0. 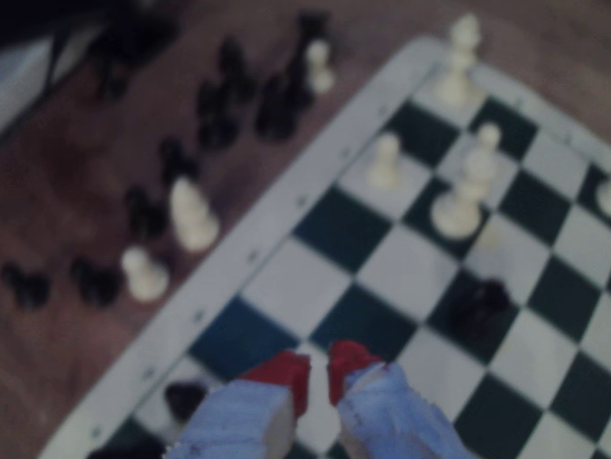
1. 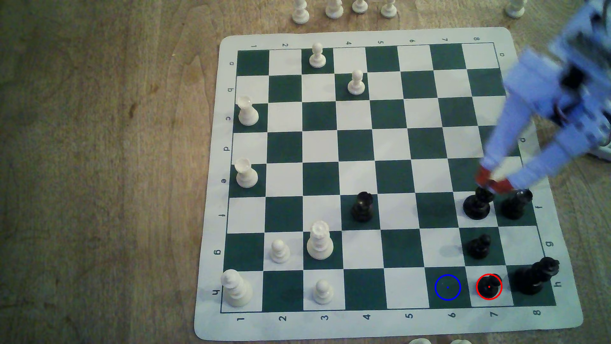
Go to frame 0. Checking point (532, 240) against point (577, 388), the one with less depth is point (577, 388).
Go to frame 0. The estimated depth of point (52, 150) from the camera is 28.5 cm.
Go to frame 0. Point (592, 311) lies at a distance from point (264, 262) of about 17.0 cm.
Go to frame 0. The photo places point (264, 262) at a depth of 25.5 cm.
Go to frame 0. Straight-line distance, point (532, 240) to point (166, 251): 18.3 cm.
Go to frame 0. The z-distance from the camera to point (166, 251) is 25.7 cm.
